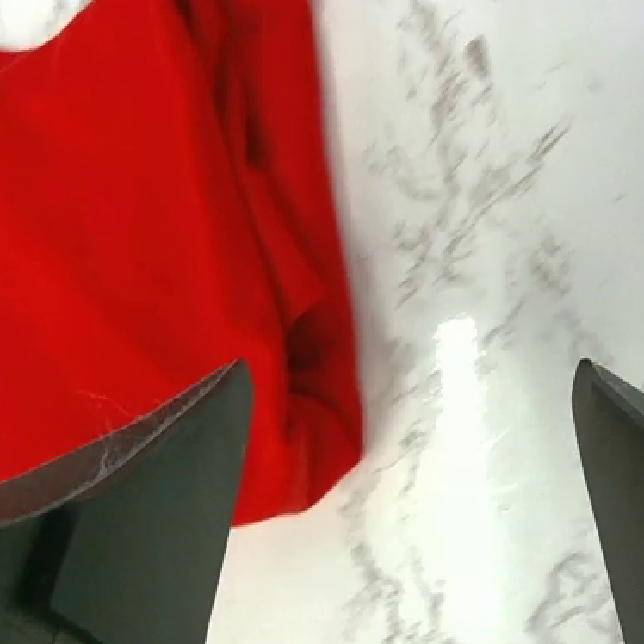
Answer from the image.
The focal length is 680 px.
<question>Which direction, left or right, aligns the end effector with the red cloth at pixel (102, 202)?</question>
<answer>Left</answer>
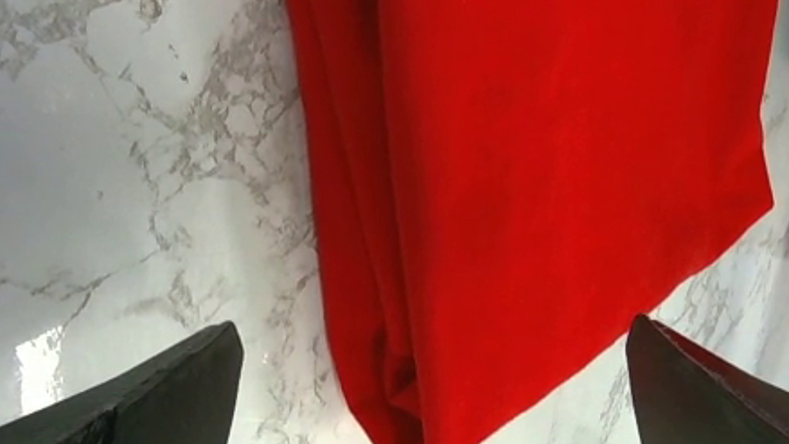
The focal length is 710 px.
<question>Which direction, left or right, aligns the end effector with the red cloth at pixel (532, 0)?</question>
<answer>Right</answer>
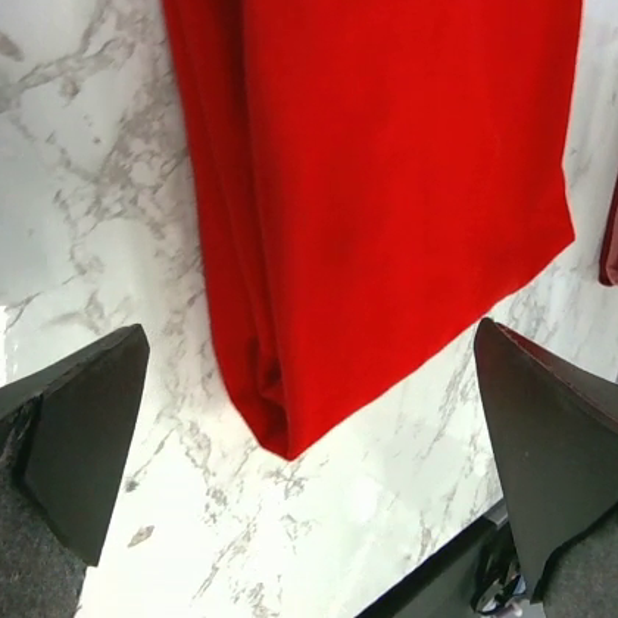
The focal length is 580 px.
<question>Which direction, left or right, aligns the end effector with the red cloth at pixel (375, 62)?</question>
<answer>Right</answer>
